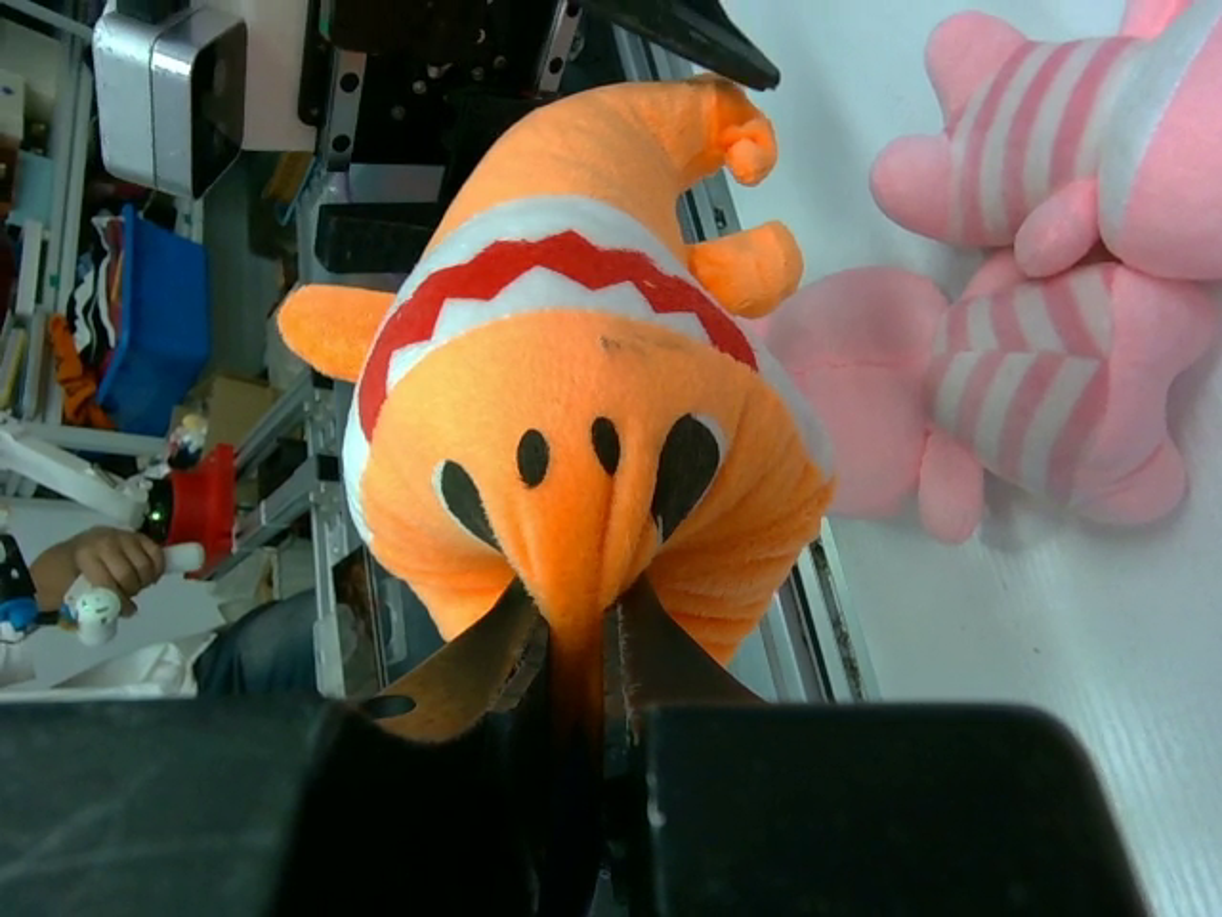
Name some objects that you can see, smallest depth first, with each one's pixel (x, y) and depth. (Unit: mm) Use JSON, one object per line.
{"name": "pink striped plush toy", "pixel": [1054, 388], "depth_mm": 263}
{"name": "pink striped plush toy", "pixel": [1053, 153], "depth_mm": 281}
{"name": "blue plastic bin", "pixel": [165, 333], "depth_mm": 2609}

